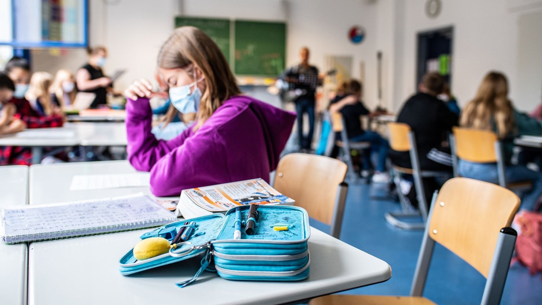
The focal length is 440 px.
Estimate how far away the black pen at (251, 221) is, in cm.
76.4
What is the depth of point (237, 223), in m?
0.74
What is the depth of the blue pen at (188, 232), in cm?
79.0
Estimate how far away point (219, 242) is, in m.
0.68
